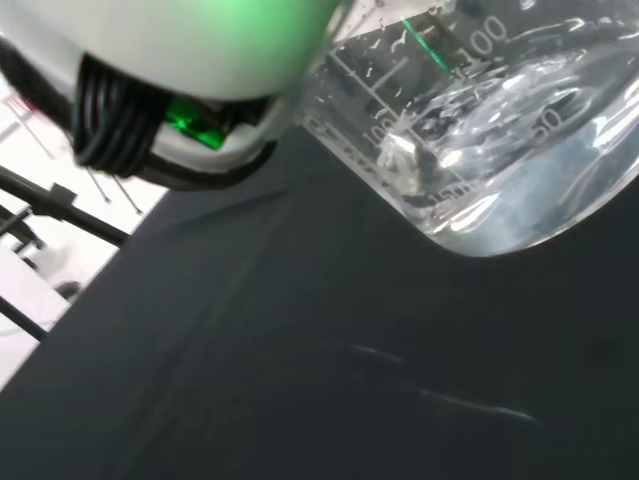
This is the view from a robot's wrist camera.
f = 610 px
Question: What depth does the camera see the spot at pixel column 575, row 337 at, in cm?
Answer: 27.5

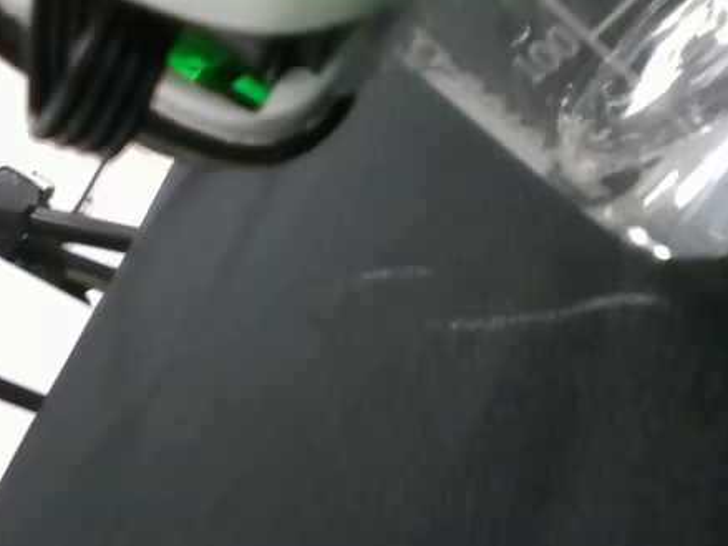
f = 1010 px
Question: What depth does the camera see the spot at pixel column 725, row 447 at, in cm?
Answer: 11.5

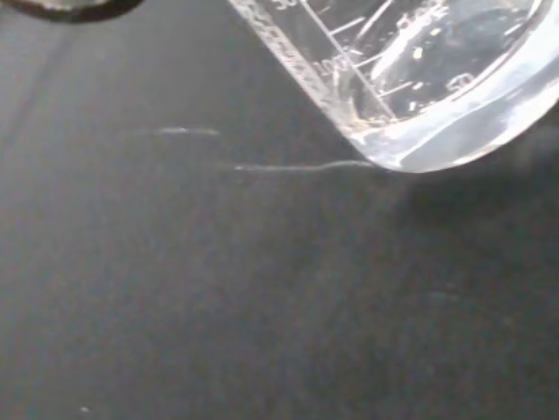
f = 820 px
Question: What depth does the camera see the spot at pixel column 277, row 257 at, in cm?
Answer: 21.0

